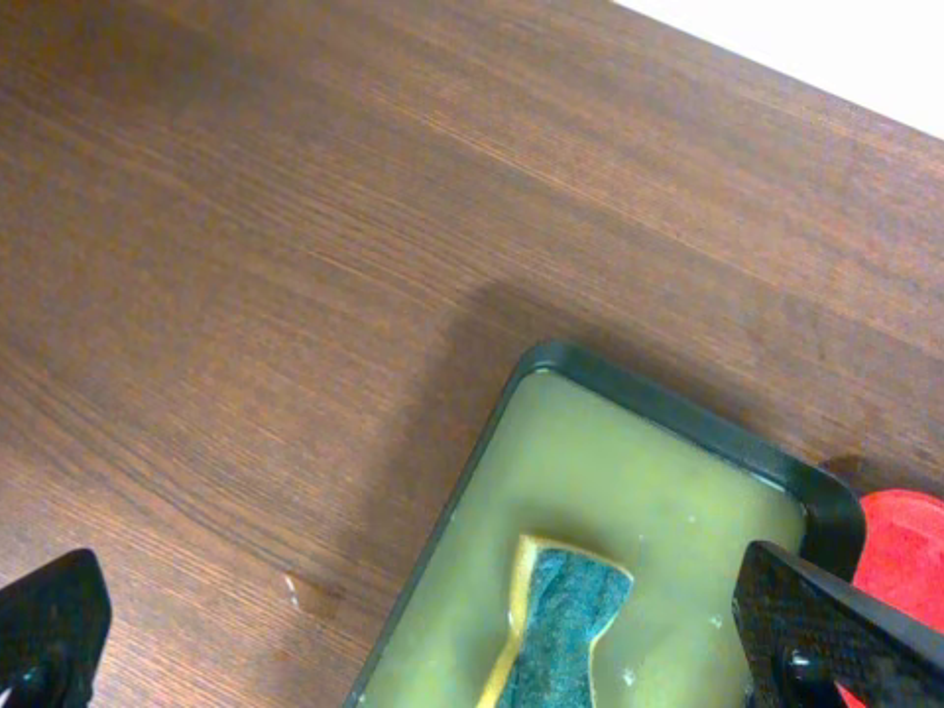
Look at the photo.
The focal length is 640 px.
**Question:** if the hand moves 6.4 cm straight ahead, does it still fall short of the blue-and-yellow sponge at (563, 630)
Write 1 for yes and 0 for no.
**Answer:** 1

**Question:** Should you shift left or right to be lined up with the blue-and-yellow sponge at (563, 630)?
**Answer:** Looks like right.

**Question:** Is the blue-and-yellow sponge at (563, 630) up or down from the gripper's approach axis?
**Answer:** It's down.

